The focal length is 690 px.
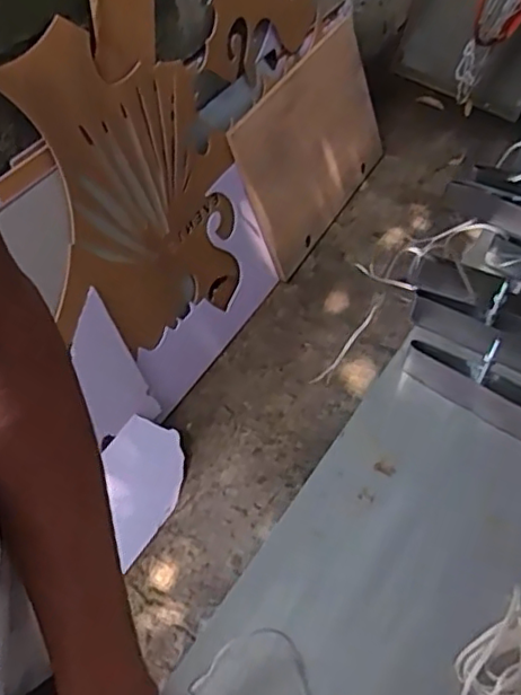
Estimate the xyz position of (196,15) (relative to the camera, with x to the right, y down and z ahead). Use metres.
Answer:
(-0.126, -0.654, 1.291)

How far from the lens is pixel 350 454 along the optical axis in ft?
2.00

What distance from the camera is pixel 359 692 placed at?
510 mm

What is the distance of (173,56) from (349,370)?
78.8 centimetres

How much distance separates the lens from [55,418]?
39.4cm

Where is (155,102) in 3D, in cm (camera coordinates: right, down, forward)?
(-20.0, -46.5, 125.2)

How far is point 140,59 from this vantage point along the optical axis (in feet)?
3.87

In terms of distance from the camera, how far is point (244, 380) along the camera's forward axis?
5.230 feet

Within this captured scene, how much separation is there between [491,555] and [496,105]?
6.333 feet

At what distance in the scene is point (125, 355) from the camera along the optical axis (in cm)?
135.8

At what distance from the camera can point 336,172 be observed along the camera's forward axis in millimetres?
1870

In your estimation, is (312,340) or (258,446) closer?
(258,446)

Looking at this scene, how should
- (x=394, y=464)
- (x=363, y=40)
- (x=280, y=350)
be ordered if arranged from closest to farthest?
1. (x=394, y=464)
2. (x=280, y=350)
3. (x=363, y=40)

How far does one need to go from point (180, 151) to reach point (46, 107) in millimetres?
373

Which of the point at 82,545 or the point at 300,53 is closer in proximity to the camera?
the point at 82,545

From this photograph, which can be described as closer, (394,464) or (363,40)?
(394,464)

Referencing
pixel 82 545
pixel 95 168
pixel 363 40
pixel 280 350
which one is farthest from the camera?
pixel 363 40

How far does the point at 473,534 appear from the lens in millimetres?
569

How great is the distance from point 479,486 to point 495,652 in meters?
0.12

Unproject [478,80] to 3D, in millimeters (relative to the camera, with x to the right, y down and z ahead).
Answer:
(670, -829, 2097)

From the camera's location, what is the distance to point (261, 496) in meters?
1.41

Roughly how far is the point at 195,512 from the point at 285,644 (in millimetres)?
896

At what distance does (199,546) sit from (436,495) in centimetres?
84.7
